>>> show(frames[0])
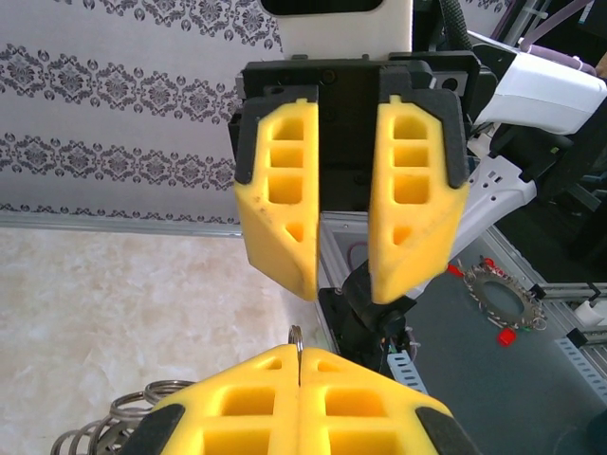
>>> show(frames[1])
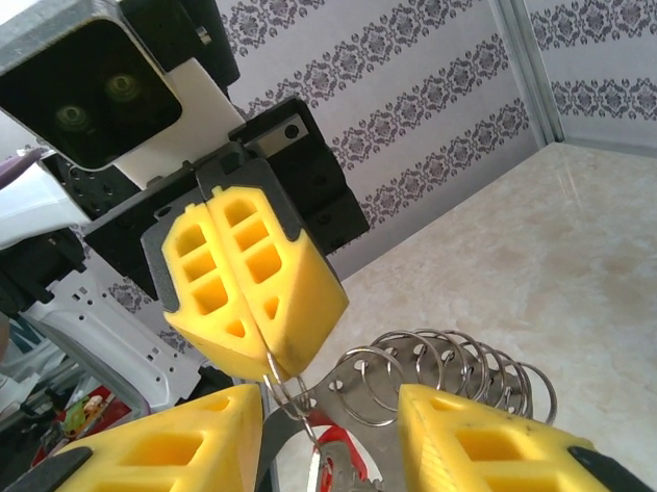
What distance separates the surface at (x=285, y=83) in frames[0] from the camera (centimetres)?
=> That's 14.4 centimetres.
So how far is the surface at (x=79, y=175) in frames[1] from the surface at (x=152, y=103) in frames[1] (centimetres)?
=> Just about 17.1 centimetres.
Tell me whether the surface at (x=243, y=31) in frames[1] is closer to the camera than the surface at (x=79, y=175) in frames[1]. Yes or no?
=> no
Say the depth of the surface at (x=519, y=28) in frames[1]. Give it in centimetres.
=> Roughly 75.6 centimetres.
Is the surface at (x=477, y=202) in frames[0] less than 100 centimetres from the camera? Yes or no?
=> yes
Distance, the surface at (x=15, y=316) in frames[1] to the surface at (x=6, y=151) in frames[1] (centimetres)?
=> Close to 37.9 centimetres.
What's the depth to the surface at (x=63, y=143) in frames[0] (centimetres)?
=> It's roughly 58.5 centimetres from the lens.
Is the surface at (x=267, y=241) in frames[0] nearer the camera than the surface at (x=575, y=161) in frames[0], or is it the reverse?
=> The surface at (x=267, y=241) in frames[0] is the nearer one.
